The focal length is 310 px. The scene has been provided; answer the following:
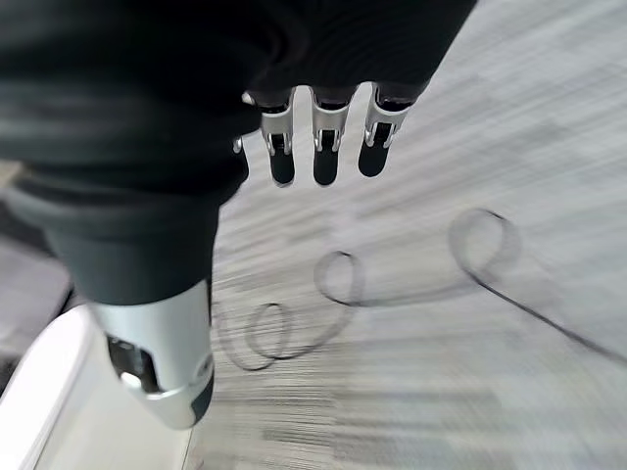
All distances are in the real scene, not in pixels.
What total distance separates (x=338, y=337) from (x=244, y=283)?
428 millimetres

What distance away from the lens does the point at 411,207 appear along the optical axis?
2.635 ft

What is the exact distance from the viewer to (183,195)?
0.055 metres

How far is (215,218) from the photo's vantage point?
6.6 centimetres

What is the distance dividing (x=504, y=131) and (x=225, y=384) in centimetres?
98.3

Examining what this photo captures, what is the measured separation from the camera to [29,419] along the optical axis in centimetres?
63.3

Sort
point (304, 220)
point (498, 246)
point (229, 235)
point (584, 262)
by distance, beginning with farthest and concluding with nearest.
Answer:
1. point (229, 235)
2. point (304, 220)
3. point (498, 246)
4. point (584, 262)

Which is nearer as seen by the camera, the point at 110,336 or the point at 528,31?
the point at 110,336

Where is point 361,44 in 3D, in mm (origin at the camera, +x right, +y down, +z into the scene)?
(14, -45, 68)

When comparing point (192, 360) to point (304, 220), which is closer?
point (192, 360)

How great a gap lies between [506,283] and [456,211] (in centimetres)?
20.5

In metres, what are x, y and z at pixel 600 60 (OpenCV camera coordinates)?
(0.693, -0.436, 0.693)

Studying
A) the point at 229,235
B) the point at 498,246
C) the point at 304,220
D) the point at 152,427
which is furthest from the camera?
the point at 229,235

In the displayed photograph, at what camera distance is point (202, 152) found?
54 mm

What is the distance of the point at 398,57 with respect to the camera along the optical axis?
7.3 centimetres

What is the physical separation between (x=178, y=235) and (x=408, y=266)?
0.727m

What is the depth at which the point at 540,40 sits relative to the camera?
0.822m

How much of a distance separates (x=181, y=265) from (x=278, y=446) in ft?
2.558

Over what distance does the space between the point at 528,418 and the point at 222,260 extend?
994 mm

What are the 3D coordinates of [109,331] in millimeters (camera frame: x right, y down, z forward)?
(-41, 18, 67)

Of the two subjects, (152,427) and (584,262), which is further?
(152,427)

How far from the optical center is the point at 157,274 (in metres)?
0.060

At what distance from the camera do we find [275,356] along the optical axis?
82.9 cm
